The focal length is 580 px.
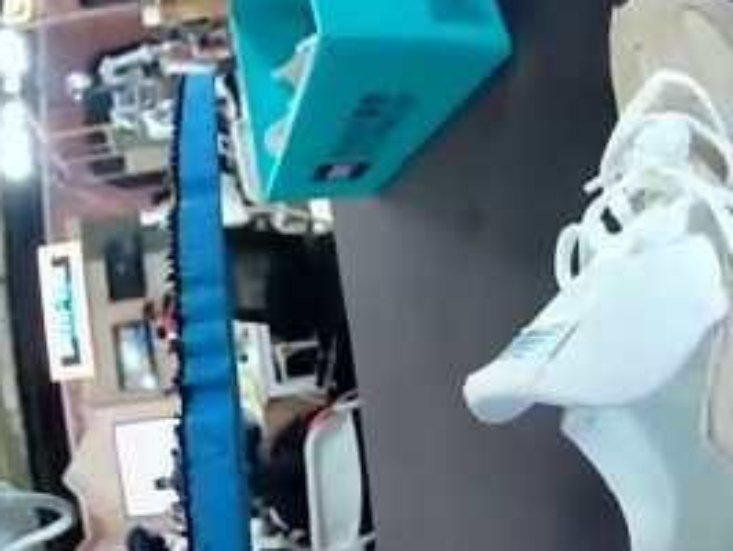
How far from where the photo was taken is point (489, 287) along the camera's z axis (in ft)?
1.584

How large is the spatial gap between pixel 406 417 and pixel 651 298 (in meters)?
0.593

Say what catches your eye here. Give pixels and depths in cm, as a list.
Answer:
- shoe (731, 414): 13.3 cm

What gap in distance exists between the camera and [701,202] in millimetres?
160

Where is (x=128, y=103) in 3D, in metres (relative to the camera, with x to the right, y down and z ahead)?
(-1.911, -1.540, 4.490)

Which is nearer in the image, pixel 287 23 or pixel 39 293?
pixel 287 23

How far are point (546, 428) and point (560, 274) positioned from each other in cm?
23.7

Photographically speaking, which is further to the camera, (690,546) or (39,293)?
(39,293)

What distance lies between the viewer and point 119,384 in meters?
6.299

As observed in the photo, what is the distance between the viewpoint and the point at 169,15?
4775 mm

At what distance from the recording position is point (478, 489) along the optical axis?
521mm

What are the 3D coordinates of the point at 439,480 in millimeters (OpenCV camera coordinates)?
(87, 223, 617)

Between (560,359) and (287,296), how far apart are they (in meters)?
1.702

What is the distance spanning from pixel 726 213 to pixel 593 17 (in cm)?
20.6

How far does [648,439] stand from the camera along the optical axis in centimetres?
19.8

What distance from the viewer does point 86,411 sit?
6.167m

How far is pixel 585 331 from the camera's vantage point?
0.137 m
